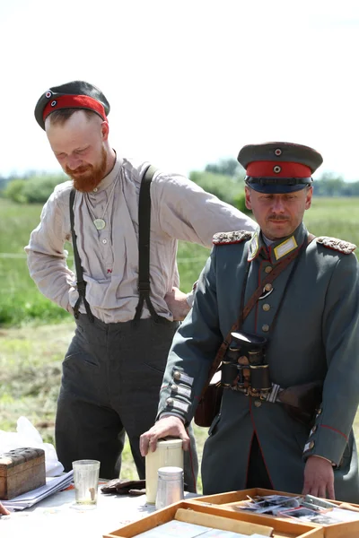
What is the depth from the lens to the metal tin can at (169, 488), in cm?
247.9
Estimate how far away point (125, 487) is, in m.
2.830
